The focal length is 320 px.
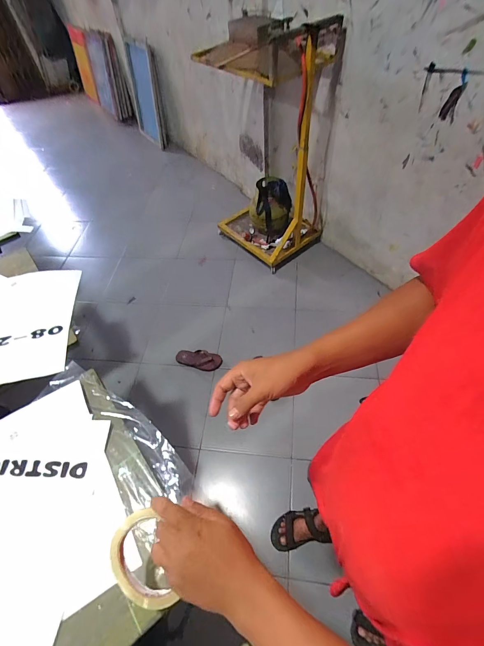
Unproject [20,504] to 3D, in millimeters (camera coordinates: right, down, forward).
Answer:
(-334, 273, 486)

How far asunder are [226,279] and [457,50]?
1452 mm

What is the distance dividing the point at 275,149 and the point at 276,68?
0.823m

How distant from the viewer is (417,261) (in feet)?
1.371

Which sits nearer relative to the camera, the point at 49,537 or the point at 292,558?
the point at 49,537

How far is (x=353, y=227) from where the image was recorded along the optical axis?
181.7cm

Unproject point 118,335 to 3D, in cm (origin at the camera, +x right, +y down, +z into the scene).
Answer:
(-66.3, 6.5, 173.5)

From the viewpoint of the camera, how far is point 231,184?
254.6 centimetres

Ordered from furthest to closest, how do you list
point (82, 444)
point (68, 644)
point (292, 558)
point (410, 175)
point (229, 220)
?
point (229, 220)
point (410, 175)
point (292, 558)
point (82, 444)
point (68, 644)

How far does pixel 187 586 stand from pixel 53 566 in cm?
24.1

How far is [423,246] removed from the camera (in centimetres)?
172.7

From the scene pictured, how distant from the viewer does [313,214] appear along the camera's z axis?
194.9 centimetres

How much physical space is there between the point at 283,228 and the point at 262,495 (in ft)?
5.069

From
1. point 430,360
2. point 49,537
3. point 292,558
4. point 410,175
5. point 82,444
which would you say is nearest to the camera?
point 430,360

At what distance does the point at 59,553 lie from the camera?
45.1 cm

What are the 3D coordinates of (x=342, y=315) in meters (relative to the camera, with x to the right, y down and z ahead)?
(0.585, -0.044, 1.875)

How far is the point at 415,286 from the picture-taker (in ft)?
1.436

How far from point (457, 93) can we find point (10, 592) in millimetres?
1641

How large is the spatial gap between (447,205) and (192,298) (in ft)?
4.793

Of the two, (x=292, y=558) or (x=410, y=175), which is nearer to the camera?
(x=292, y=558)

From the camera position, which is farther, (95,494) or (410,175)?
(410,175)

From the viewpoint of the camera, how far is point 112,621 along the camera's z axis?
1.316 ft

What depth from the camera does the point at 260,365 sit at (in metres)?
0.424
